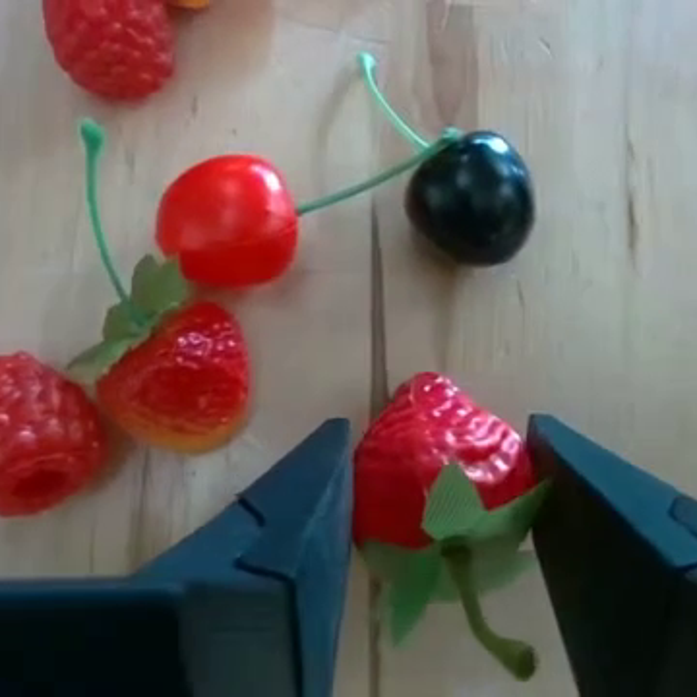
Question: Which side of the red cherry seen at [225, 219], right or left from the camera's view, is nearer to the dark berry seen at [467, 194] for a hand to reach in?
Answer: right

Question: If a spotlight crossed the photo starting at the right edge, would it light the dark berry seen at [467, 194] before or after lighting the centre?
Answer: before

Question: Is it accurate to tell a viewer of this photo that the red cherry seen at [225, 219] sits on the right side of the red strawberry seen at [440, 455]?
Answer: no

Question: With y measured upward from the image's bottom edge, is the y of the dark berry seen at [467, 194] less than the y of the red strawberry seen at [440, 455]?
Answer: no

